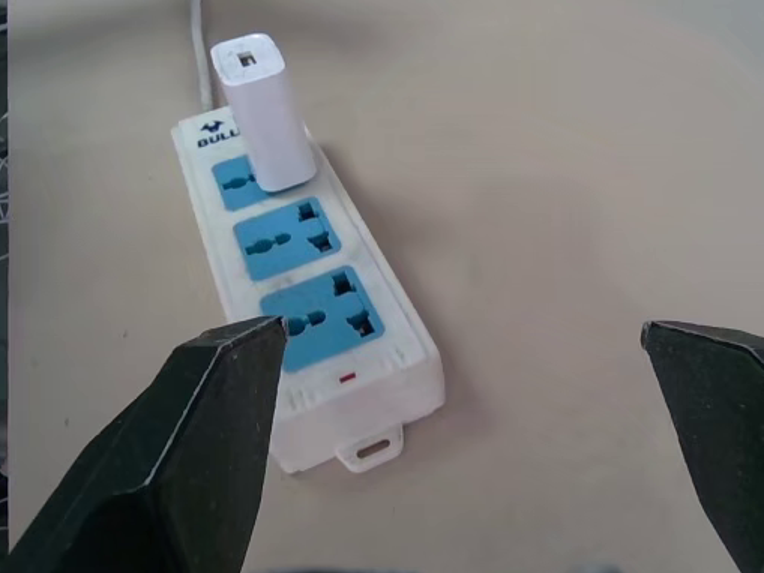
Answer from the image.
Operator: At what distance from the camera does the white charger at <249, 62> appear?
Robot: It's 21.3 centimeters away.
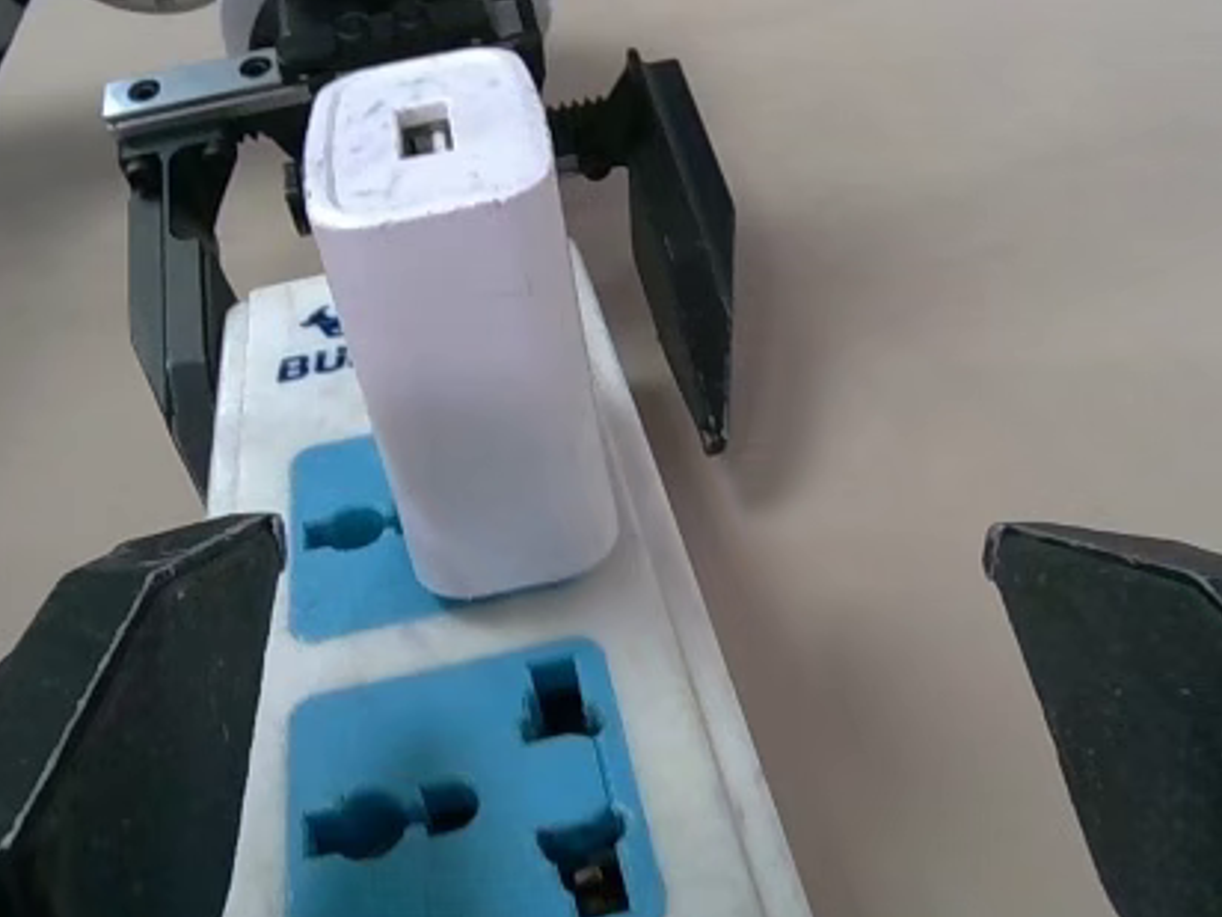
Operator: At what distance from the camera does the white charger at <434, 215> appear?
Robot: It's 11.3 centimeters away.
